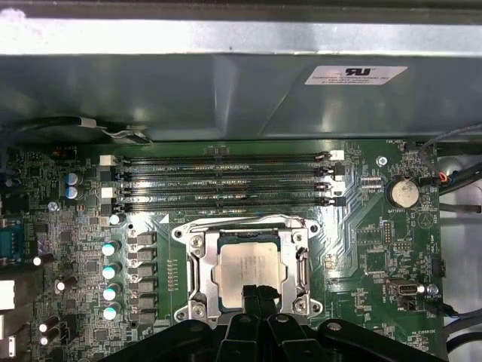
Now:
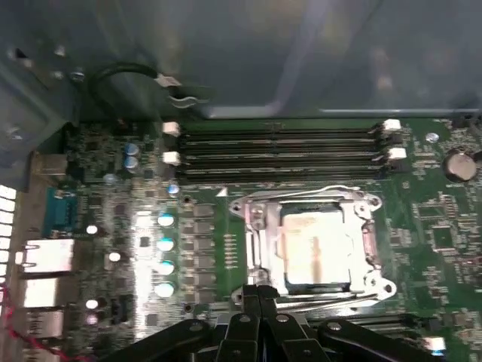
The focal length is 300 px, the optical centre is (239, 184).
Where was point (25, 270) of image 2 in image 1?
out of view
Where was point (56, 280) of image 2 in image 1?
[3, 316]
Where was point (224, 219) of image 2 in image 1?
[166, 244]
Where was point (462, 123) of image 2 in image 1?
[414, 146]
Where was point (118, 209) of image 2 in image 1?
[64, 235]
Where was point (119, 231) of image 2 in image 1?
[66, 257]
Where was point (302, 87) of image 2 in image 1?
[239, 125]
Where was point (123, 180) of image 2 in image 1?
[67, 207]
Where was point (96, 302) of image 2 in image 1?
[46, 326]
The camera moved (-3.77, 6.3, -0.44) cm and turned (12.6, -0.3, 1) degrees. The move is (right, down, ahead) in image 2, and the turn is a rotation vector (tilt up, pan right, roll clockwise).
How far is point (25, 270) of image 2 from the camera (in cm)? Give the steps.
In image 1: out of view, so can't triangulate
Estimated depth ~ 15.2 cm
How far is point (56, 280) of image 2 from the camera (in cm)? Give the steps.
In image 1: (3, 316)
Lens distortion: small
With the camera's turn undone = (3, 316) rotated by (-12.6, 0.3, -1) degrees = (-23, 409)
Parallax in y = 409 - 280 = 129 px
Pixels from centre = 409 - 184 = 225 px
Depth = (focal length * move down - pixels from centre * move ahead) / parallax = (300 * 6.3 - 225 * (-0.44)) / 129 = (1890 - (-99)) / 129 = 1989 / 129 = 15.4 cm
